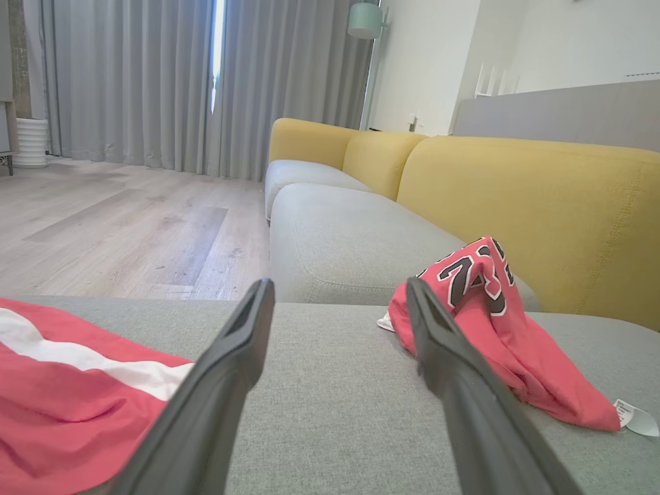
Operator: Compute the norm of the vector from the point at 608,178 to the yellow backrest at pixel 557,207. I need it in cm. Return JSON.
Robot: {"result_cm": 11.6}
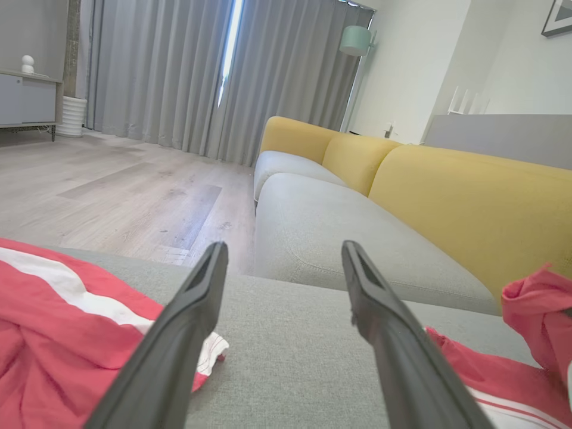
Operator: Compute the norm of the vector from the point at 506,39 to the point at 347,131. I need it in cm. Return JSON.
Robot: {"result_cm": 174.0}
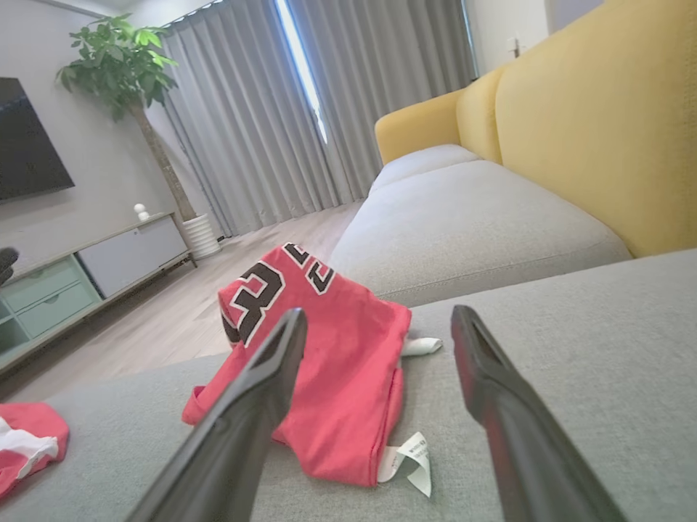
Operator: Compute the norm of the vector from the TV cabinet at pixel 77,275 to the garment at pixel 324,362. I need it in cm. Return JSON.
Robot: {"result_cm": 237.8}
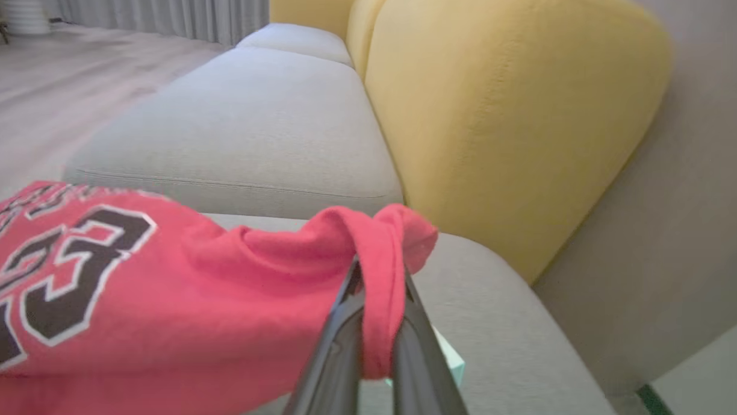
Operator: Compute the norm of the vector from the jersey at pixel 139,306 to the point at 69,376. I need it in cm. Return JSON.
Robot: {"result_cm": 5.2}
